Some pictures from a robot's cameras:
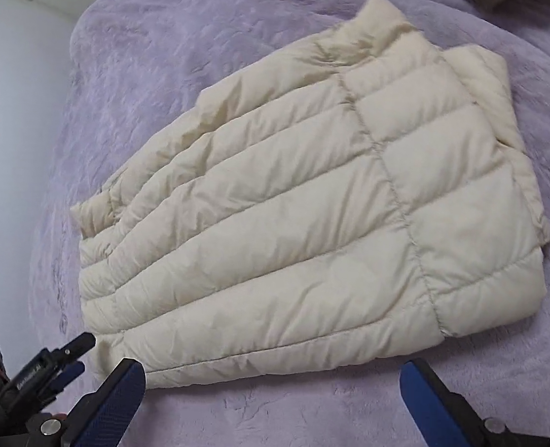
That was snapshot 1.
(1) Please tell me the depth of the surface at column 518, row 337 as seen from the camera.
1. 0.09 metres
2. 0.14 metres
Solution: 2.
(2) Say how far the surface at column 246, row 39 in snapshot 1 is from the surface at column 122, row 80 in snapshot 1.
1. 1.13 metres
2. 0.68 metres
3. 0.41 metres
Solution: 3.
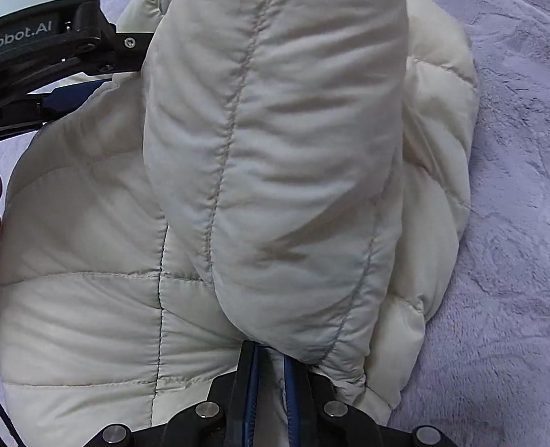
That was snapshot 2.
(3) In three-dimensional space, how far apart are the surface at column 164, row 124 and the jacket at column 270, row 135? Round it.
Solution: 0.04 metres
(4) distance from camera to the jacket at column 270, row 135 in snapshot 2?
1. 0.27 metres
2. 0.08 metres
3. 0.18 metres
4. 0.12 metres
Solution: 2.
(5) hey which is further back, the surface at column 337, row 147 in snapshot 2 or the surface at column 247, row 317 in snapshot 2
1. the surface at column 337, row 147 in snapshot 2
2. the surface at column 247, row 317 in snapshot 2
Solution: 2.
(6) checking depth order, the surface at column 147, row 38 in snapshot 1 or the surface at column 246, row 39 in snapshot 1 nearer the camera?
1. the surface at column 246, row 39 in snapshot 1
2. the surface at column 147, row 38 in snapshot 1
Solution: 1.
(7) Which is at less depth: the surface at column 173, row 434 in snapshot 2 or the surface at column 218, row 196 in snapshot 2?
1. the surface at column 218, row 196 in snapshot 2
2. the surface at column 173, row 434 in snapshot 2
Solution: 2.
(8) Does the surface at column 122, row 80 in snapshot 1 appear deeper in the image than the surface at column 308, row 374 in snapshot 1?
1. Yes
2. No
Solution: 1.
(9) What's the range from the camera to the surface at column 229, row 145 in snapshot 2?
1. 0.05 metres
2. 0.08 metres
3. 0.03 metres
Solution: 2.
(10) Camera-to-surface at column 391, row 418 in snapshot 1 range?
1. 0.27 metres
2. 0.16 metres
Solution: 2.
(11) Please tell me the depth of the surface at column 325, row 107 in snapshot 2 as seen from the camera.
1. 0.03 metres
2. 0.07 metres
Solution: 2.
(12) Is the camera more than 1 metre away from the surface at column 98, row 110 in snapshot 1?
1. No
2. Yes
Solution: 1.
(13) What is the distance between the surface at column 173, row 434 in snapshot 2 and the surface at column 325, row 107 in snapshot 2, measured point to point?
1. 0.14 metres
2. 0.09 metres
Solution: 2.
